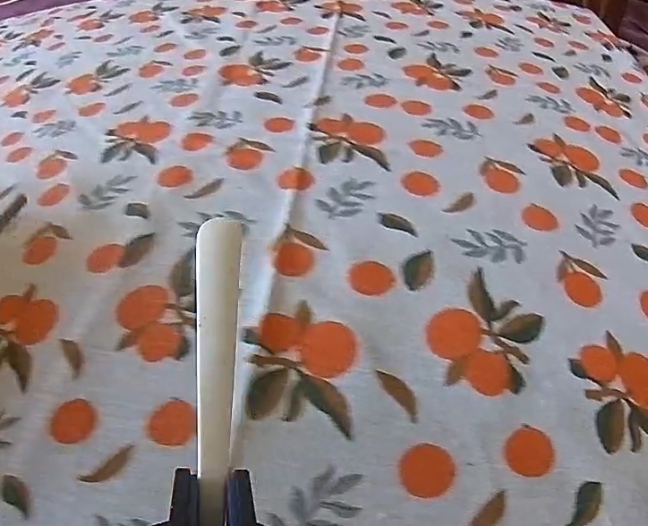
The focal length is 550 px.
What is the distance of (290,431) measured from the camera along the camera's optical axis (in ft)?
0.640

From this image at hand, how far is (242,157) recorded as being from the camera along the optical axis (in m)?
0.322

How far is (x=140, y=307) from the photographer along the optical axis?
239 mm

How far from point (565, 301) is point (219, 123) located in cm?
23.7

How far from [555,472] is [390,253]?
125 mm

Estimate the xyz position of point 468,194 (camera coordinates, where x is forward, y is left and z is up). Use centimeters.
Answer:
(29.4, -7.9, 3.9)

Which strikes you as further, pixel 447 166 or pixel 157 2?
pixel 157 2

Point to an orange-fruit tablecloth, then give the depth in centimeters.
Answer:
(394,287), 24.6 centimeters

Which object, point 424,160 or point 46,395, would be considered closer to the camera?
point 46,395

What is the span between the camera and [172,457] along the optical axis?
0.187 meters

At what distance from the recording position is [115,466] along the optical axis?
18.3cm

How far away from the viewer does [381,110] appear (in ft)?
1.177

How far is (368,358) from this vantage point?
0.218 m

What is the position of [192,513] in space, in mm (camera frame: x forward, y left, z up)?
(96, 24, -48)

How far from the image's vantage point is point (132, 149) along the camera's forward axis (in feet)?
1.100

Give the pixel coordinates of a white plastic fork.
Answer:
(219, 323)

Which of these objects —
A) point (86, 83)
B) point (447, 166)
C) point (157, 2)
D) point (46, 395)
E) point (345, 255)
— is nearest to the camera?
point (46, 395)

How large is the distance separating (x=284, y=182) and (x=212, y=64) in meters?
0.180
